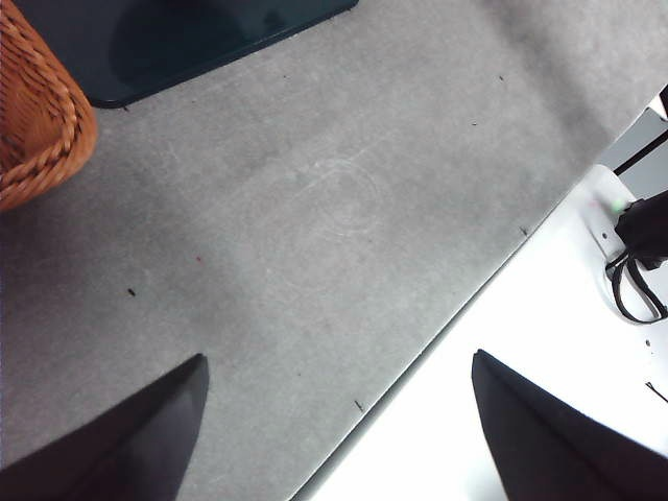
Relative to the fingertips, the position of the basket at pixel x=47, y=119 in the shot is higher.
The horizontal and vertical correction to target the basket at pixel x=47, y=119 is 0.150 meters left and 0.049 meters up.
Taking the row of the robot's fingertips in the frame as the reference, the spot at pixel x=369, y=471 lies below it.
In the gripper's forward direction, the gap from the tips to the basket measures 0.144 meters.
